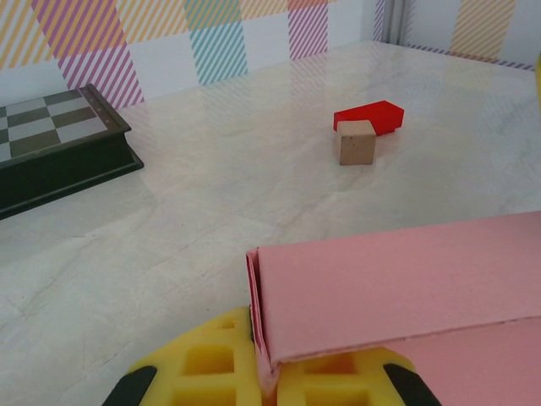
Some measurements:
Determine whether the gripper is lined up with the tan block at (x=356, y=135) to a tolerance of 40 mm. (Y/N)
N

Which one's closer to the fingers, the pink paper box at (x=436, y=287) or the red block at (x=385, y=116)? Tell me briefly.
My pick is the pink paper box.

Distance the end effector must still advance to come level with the tan block at (x=356, y=135)? Tell me briefly.
Still 213 mm.

